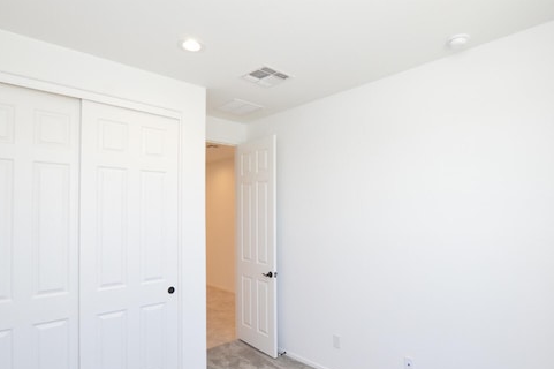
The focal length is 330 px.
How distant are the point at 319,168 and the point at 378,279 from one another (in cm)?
121

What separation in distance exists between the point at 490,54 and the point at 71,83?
2902 mm

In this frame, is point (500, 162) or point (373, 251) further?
point (373, 251)

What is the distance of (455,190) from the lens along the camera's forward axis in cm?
235

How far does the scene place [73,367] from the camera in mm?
2322

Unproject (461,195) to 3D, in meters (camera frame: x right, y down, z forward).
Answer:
(1.33, 0.08, 2.32)

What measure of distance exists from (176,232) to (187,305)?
641mm

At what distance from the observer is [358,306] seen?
9.52ft

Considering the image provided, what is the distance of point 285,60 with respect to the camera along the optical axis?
2531 millimetres

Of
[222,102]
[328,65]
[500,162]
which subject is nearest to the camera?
[500,162]

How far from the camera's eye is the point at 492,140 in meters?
2.20

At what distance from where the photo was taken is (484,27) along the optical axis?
208 centimetres

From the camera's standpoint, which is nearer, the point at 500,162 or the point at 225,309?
the point at 500,162

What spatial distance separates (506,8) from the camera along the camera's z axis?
1888 millimetres

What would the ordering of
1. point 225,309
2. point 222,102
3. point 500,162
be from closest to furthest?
point 500,162 < point 222,102 < point 225,309

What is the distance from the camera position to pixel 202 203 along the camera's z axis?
2.99 m

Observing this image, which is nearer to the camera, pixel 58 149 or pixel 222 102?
pixel 58 149

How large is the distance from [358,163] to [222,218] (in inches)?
166

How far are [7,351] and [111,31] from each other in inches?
84.6

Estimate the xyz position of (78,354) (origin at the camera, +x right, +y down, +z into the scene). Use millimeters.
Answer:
(-1428, 1231, 2348)

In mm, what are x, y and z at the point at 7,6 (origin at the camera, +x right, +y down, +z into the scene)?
(-1495, -983, 1947)

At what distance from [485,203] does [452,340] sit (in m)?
1.02

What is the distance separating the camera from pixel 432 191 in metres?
2.48
